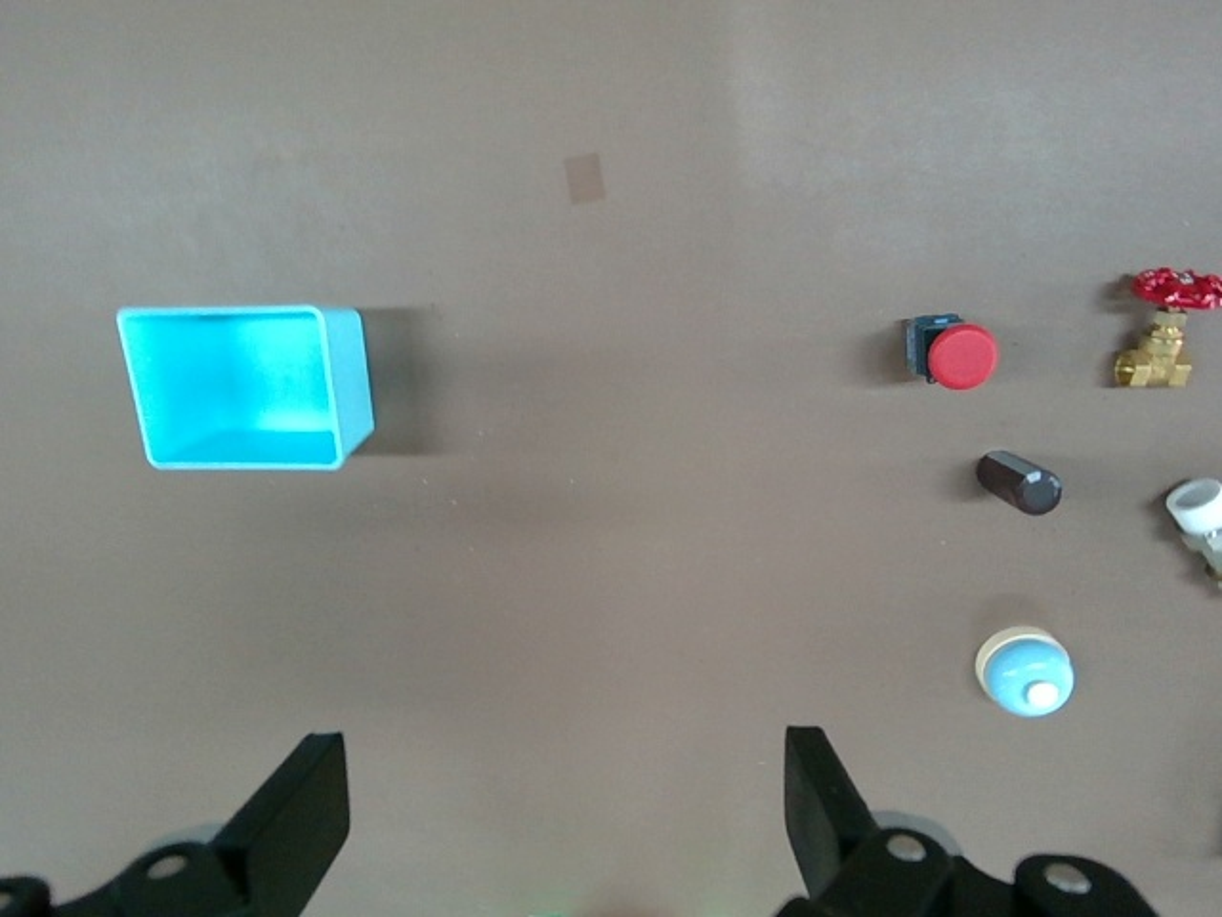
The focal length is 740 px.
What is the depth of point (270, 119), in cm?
50.6
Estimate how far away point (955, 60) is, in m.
0.453
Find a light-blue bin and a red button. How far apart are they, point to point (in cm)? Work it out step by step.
Light-blue bin: at (239, 386), depth ≈ 56.6 cm
Red button: at (965, 348), depth ≈ 43.0 cm
Difference across the image ≈ 49.3 cm
Depth difference = 56.6 − 43.0 = 13.6 cm
Total distance = √(difference across the image² + depth difference²) = √(49.3² + 13.6²) = 51.1 cm
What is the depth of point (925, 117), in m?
0.464
